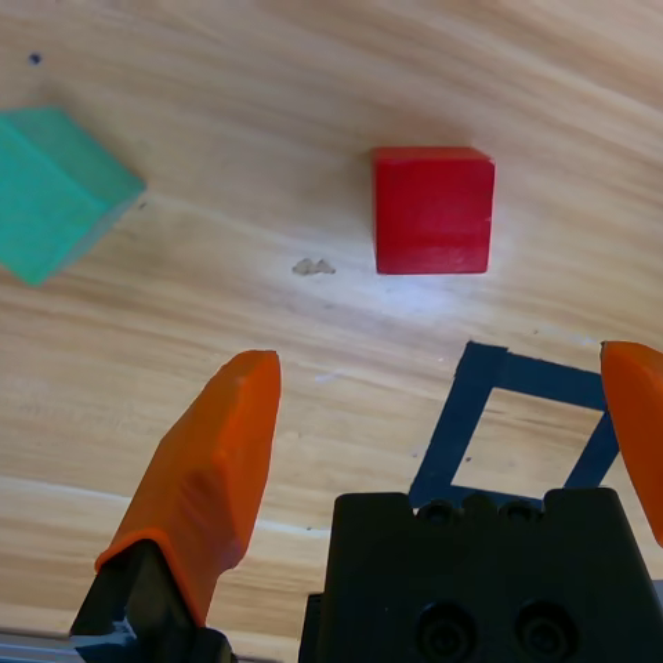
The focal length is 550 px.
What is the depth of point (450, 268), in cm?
19.4
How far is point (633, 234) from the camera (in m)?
0.24
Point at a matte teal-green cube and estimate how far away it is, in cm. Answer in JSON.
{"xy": [47, 189], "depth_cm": 17.1}
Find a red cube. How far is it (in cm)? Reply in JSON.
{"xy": [434, 192], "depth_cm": 18.2}
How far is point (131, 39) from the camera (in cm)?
18.9
